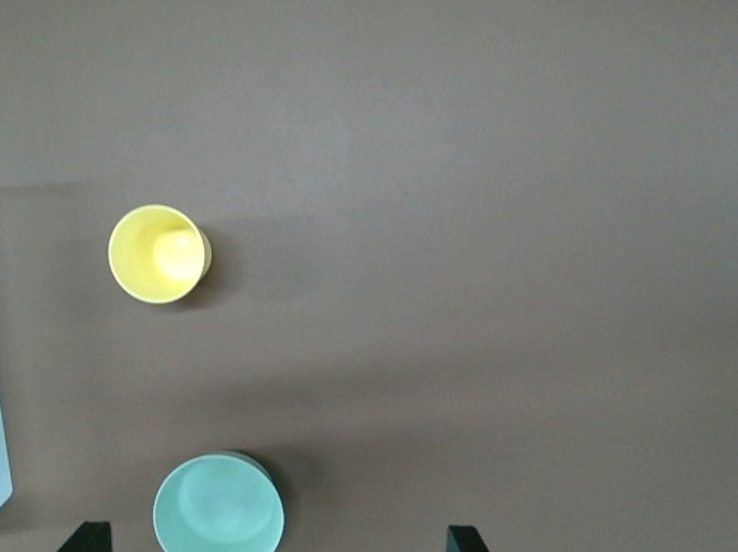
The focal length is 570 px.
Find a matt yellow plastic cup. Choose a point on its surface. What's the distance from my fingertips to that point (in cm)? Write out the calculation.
Where the fingertips would meet: pixel (282, 534), depth ≈ 16.4 cm
Matt yellow plastic cup: pixel (159, 252), depth ≈ 51.4 cm
Ahead = object depth − fingertip depth = 51.4 − 16.4 = 35.0 cm
Right of the fingertips ≈ -13.4 cm
Down from the fingertips ≈ -12.4 cm
Straight-line distance = √(ahead² + right² + down²) = √(35.0² + (-13.4)² + (-12.4)²) = 39.5 cm
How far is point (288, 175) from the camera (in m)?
0.51
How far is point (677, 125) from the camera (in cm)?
49.8
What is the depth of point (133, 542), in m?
0.57
